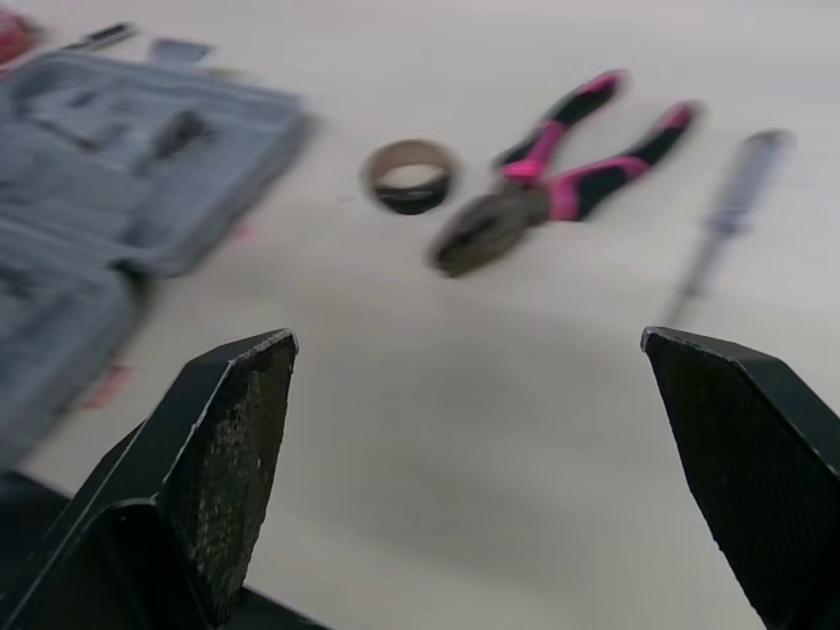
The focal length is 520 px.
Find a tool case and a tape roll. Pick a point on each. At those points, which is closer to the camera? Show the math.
Tool case: at (133, 163), depth ≈ 25.4 cm
Tape roll: at (407, 200), depth ≈ 23.1 cm
Comparison: 23.1 < 25.4
Answer: tape roll
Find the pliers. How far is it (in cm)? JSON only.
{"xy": [494, 222], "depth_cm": 21.2}
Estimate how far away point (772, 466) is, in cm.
6.5
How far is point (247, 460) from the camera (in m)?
0.07
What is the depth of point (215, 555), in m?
0.06
